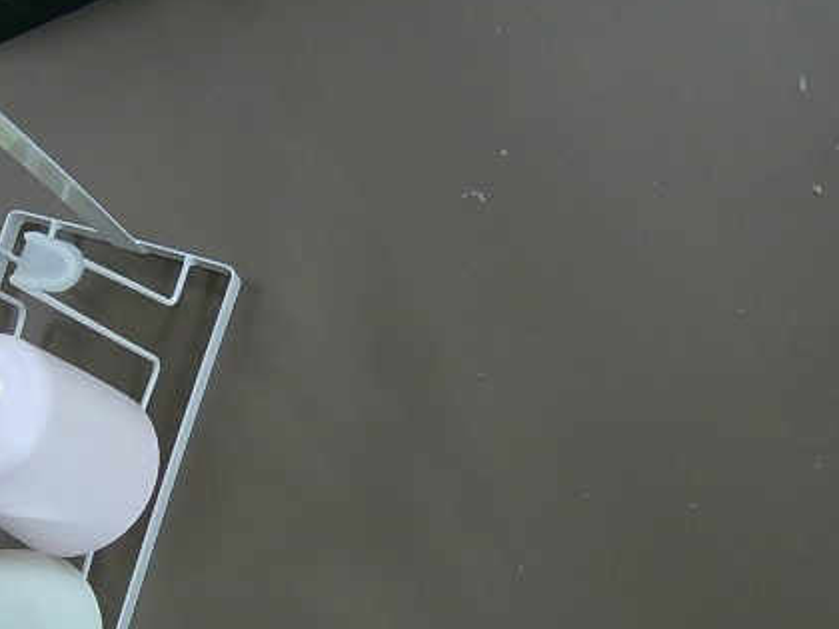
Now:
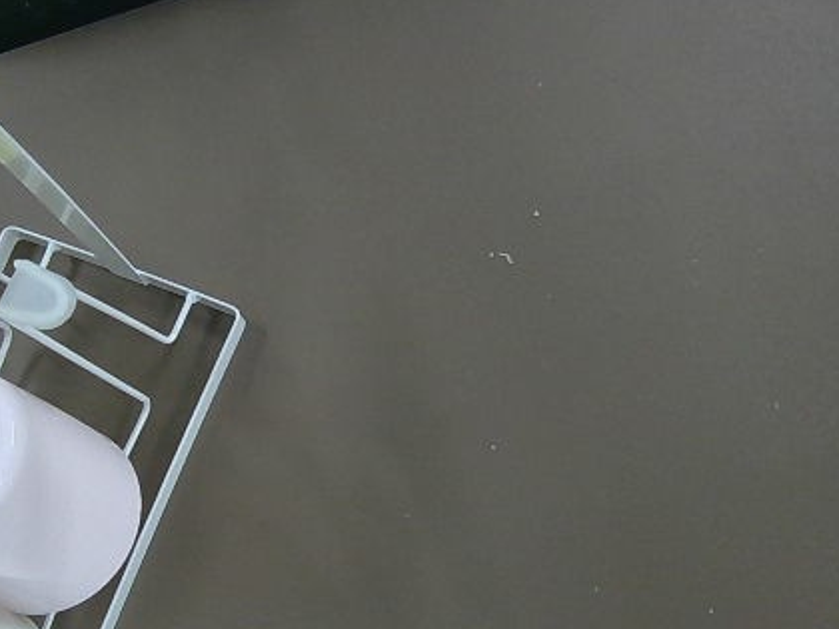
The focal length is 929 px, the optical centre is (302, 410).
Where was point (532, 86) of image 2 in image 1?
[491, 32]
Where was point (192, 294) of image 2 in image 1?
[189, 258]
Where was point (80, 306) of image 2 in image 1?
[88, 273]
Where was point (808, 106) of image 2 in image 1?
[752, 27]
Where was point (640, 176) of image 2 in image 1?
[598, 108]
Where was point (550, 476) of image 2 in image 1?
[535, 395]
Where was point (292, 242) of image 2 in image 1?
[278, 201]
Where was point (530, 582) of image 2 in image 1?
[524, 494]
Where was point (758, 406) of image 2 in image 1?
[723, 313]
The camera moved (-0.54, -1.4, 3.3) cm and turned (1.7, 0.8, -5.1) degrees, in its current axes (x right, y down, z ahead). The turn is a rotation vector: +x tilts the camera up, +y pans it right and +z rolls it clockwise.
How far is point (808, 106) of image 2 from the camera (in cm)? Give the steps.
Same point in image 1: (752, 27)
Lens distortion: small
Without the rotation = (752, 27) rotated by (-1.7, -0.8, 5.1) degrees = (762, 101)
Shift in x = 762 - 808 = -46 px
Pixels from centre = 762 - 302 = 460 px
Depth = (focal length * move right - pixels from centre * move ahead) / shift = (929 * (-0.54) - 460 * 3.3) / (-46) = (-501.66 - 1518) / (-46) = -2019.66 / (-46) = 43.9 cm
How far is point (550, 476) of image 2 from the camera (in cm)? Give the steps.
Same point in image 1: (535, 395)
Lens distortion: small
Without the rotation = (535, 395) rotated by (-1.7, -0.8, 5.1) degrees = (521, 443)
Shift in y = 443 - 476 = -33 px
Pixels from centre = 443 - 410 = 33 px
Depth = (focal length * move down - pixels from centre * move ahead) / shift = (929 * (-1.4) - 33 * 3.3) / (-33) = (-1300.6 - 108.9) / (-33) = -1409.5 / (-33) = 42.7 cm
